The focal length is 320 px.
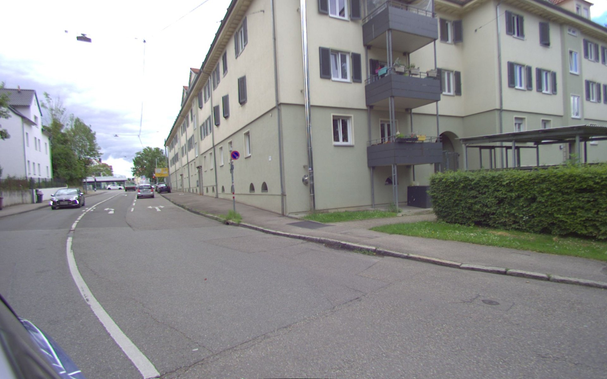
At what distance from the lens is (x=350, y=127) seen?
50.7ft

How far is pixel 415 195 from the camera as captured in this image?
15541 millimetres

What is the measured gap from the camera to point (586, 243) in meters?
7.09

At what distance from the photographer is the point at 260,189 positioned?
16.6 m

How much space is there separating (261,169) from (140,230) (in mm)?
6419

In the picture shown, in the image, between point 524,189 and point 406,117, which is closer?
point 524,189

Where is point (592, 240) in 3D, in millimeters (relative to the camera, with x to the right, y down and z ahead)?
(6734, 1169, 7226)

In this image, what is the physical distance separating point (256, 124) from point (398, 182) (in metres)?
8.07

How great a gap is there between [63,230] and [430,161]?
622 inches

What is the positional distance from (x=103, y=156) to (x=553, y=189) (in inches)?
2613

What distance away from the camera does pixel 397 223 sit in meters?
11.3

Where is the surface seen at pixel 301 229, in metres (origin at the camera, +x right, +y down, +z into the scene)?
(0.09, 1.38, 10.91)

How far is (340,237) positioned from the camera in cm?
901

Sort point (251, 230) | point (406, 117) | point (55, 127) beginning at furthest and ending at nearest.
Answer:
1. point (55, 127)
2. point (406, 117)
3. point (251, 230)

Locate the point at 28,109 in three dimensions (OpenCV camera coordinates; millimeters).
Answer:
(-30153, -8625, 35195)

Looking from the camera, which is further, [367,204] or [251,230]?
[367,204]

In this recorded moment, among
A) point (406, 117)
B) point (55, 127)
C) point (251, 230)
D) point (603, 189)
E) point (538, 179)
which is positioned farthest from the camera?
point (55, 127)

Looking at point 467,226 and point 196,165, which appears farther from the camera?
point 196,165

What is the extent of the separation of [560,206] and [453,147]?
42.2 feet

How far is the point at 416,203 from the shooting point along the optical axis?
1572 cm

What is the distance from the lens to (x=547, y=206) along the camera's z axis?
310 inches

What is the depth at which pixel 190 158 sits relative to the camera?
125ft

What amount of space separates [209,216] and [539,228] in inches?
520
